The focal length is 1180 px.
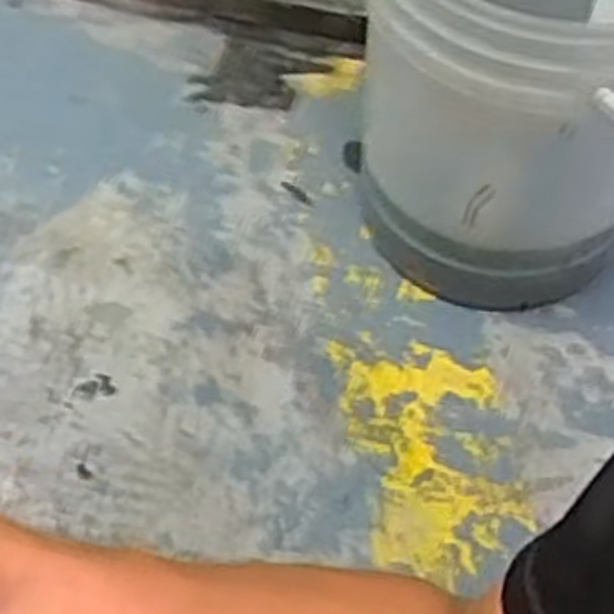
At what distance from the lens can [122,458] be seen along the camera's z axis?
1066 millimetres

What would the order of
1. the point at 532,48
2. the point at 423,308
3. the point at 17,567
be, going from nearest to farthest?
the point at 17,567, the point at 532,48, the point at 423,308

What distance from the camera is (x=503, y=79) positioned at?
886 mm

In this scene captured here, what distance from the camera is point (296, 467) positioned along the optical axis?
41.90 inches

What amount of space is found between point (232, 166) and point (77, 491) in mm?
406

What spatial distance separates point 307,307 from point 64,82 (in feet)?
1.314

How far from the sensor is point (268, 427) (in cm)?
108.3

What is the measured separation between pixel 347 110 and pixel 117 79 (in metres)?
0.266

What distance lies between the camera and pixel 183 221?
1.222 metres

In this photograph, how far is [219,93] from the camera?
1334 millimetres

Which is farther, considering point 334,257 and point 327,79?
point 327,79

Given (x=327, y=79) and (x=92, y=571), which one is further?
(x=327, y=79)

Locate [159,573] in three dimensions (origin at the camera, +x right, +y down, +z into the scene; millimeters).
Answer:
(-52, 93, 409)

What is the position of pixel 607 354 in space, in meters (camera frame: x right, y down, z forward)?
(0.290, 0.046, 1.149)

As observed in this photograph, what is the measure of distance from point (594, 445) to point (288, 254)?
0.359 meters

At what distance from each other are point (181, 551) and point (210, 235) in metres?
0.347

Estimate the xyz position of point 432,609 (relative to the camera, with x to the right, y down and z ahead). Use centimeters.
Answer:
(5.0, 12.1, 47.4)

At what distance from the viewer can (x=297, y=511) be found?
1.035 m

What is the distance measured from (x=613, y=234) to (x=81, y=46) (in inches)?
25.48

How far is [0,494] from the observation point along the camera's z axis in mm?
1030

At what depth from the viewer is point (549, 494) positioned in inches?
41.44

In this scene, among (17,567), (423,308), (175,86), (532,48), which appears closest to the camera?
(17,567)

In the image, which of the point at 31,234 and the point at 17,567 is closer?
the point at 17,567
